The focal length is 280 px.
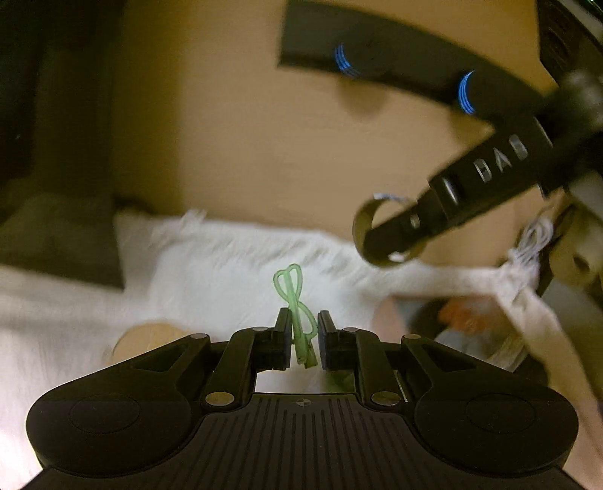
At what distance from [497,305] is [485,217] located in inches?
5.25

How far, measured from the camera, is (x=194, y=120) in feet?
0.907

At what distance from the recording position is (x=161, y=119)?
270mm

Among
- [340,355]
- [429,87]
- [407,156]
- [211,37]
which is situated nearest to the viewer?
[340,355]

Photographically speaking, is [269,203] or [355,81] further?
[269,203]

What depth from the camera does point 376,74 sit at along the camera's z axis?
239 mm

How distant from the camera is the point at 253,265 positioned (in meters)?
0.316

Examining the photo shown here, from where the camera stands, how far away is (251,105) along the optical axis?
27.5 cm

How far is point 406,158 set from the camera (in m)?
0.313

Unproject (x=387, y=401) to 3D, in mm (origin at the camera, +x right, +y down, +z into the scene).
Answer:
(20, 35, 60)

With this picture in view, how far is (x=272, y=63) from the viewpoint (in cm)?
25.1

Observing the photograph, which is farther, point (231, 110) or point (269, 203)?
point (269, 203)

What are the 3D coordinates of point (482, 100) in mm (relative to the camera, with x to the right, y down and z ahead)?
(216, -185, 254)

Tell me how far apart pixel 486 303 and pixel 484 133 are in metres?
0.239

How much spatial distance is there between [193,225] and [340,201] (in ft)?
0.581

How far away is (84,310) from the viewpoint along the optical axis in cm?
26.6

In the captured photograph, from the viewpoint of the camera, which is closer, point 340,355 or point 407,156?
point 340,355

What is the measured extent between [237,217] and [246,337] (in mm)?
265

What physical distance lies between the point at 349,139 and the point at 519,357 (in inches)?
14.11

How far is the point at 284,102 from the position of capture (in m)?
0.276

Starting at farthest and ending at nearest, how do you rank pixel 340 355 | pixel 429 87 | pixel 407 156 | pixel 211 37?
pixel 407 156 → pixel 429 87 → pixel 211 37 → pixel 340 355

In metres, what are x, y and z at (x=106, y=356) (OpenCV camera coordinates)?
(-0.215, 0.112, 0.243)

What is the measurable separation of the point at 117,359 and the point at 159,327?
5.0 cm
